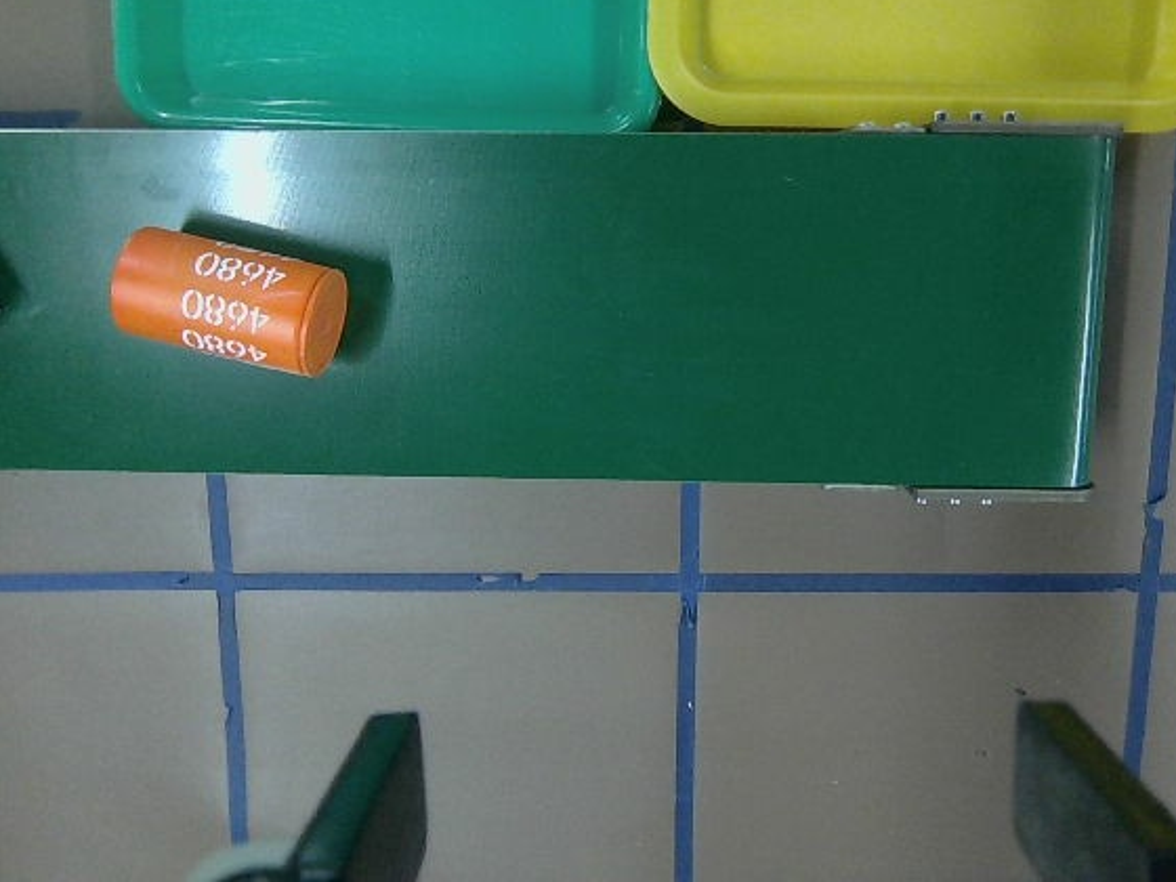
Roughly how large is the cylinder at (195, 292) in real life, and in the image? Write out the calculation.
Actual span ≈ 9.2 cm
Endpoints: (113, 273), (342, 328)
Apparent span = sqrt((342 - 113)^2 + (328 - 273)^2) = 236 px
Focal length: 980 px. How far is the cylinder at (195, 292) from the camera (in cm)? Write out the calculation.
Distance from the camera = focal length * actual span / apparent span = 980 * 9.2 / 236 = 38.2 cm
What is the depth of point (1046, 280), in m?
0.42
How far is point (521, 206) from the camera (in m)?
0.41
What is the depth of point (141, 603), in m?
0.52
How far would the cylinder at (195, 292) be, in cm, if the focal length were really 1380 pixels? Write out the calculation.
Distance from the camera = focal length * actual span / apparent span = 1380 * 9.2 / 236 = 53.8 cm
